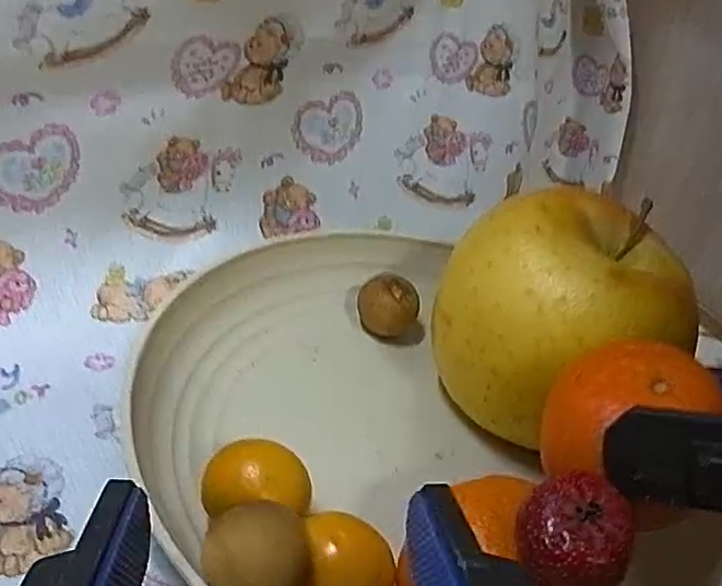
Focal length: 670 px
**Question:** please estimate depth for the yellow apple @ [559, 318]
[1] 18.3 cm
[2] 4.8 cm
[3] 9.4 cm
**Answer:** 1

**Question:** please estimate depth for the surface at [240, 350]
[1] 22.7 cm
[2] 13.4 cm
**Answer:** 1

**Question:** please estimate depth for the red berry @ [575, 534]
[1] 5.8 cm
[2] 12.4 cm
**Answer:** 2

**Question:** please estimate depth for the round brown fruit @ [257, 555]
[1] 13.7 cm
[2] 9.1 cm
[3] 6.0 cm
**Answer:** 1

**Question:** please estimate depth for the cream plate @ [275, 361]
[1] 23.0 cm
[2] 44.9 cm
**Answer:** 1

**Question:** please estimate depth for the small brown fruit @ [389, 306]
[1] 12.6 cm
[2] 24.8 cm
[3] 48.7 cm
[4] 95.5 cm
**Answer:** 2

